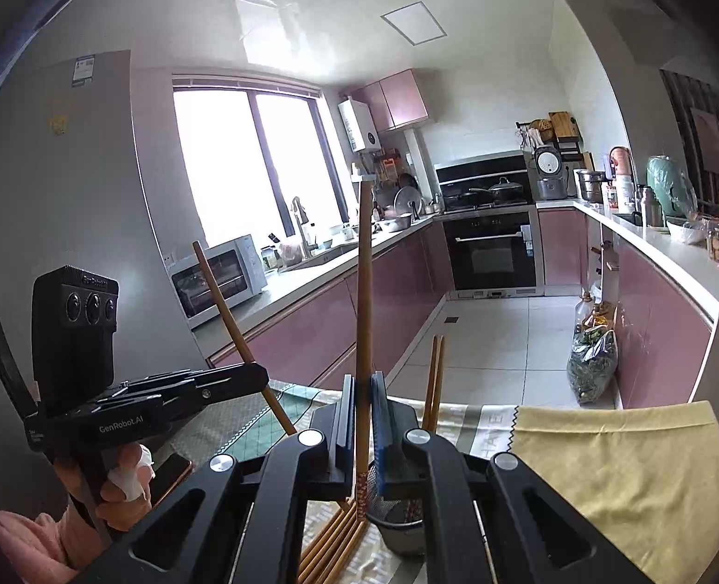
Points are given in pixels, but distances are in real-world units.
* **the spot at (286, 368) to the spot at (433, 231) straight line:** 185cm
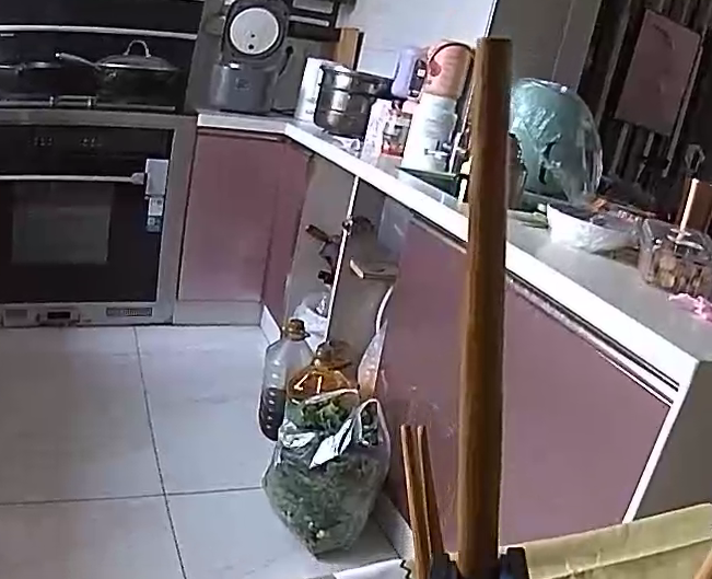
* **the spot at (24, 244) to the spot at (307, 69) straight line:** 124cm
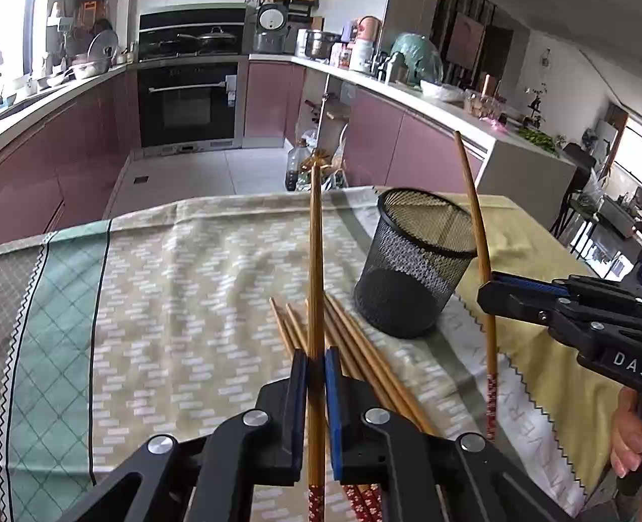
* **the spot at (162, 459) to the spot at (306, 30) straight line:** 250cm
